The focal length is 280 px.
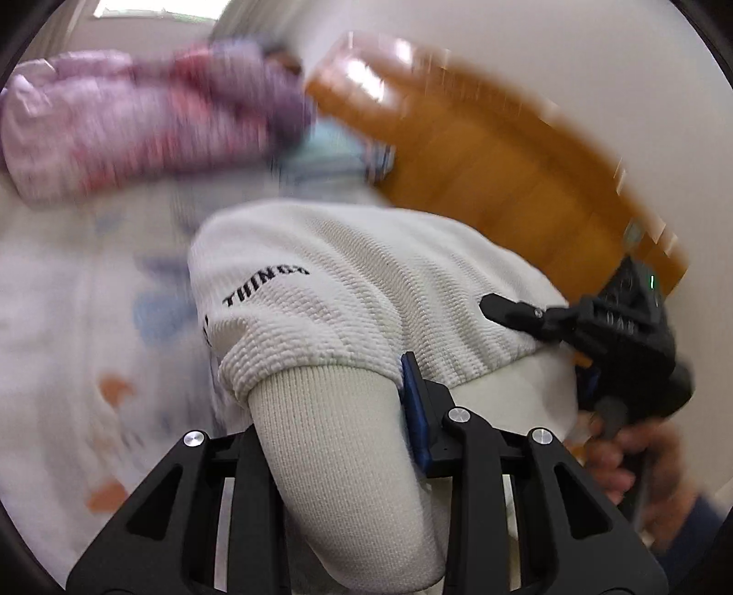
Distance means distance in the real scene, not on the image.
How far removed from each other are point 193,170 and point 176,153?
5.5 cm

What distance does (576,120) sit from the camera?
0.504 meters

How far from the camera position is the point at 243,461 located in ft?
0.201

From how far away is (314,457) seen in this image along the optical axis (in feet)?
0.205

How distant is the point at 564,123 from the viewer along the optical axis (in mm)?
528

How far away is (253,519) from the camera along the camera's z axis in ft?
0.143

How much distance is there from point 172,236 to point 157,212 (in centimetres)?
6.3

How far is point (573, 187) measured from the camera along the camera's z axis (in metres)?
0.553

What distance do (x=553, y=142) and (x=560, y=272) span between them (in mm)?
362

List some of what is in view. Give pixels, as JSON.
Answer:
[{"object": "pink quilt", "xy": [137, 124]}, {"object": "white sweater", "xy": [366, 293]}]

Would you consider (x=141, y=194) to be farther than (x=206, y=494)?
Yes

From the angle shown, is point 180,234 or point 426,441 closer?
point 426,441

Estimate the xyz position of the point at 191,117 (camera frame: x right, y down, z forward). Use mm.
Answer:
(-321, -326, 364)

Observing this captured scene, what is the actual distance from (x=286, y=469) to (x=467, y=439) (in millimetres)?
50

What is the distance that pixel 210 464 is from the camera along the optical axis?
61 millimetres

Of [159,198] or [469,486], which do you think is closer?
[469,486]

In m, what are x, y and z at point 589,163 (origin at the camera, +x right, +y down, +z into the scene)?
(0.599, -0.351, 0.511)

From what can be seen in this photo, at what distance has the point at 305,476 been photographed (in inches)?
2.37
